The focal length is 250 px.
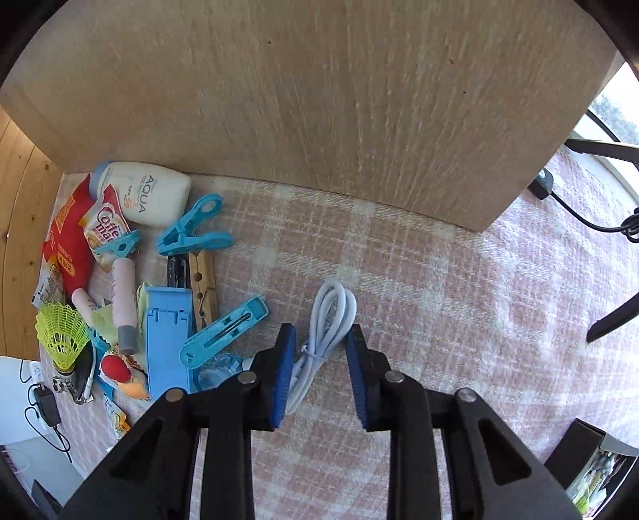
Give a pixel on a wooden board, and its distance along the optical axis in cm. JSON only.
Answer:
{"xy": [320, 100], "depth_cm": 7.6}

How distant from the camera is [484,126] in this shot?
0.061 m

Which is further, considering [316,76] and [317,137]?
[317,137]

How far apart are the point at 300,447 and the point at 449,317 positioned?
0.120m

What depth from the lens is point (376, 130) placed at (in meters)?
0.083

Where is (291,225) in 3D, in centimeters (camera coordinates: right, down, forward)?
(-1.6, -2.4, 14.0)

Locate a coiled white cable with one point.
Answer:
(326, 334)

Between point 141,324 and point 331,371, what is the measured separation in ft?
0.428

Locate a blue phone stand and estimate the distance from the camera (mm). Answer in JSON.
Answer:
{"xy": [168, 340], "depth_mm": 122}

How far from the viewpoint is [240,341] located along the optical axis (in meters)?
0.136

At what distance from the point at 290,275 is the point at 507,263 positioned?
0.430ft

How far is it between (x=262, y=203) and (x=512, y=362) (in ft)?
0.608

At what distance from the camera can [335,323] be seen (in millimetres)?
118

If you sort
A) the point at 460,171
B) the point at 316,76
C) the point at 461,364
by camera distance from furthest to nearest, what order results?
the point at 461,364
the point at 460,171
the point at 316,76

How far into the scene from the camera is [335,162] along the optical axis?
0.109 meters

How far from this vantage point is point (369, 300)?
0.128 meters

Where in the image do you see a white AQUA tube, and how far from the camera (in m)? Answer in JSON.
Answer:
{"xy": [148, 194], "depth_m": 0.134}

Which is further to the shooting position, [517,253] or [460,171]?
[517,253]

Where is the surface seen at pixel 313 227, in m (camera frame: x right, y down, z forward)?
(-0.004, -0.022, 0.137)

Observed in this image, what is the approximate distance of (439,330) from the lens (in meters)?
0.120

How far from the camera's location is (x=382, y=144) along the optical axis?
0.089 m
